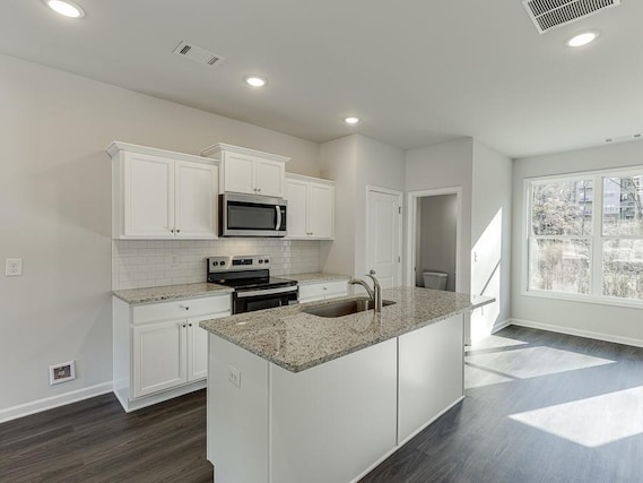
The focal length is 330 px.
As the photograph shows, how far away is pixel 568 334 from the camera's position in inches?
188

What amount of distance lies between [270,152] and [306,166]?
0.62 metres

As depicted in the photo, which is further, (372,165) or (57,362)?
(372,165)

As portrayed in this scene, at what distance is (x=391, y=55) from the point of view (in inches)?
96.4

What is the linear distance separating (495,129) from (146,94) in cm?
383

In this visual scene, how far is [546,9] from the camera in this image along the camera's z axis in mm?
1862

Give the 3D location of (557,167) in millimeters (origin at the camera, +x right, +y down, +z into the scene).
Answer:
(3596, -1118, 4925)

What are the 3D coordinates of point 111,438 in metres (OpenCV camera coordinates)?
(-1.45, 1.36, 2.39)

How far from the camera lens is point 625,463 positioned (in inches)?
79.7

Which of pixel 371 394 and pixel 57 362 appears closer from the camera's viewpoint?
pixel 371 394

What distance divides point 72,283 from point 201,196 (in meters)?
1.28

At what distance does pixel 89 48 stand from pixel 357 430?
3161mm

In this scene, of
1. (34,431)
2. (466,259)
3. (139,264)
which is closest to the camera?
(34,431)

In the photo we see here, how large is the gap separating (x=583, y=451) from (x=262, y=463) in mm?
2118

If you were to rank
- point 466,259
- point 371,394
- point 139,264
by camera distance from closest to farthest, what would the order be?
point 371,394, point 139,264, point 466,259

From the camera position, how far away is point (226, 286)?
3.29 metres

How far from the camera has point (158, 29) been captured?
225cm

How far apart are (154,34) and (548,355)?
5.00 metres

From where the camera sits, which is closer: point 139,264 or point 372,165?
point 139,264

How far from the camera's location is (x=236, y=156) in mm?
3468

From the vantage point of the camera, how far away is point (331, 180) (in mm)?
4623

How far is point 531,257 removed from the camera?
5.26m

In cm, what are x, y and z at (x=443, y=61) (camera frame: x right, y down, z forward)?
(93, -137, 250)
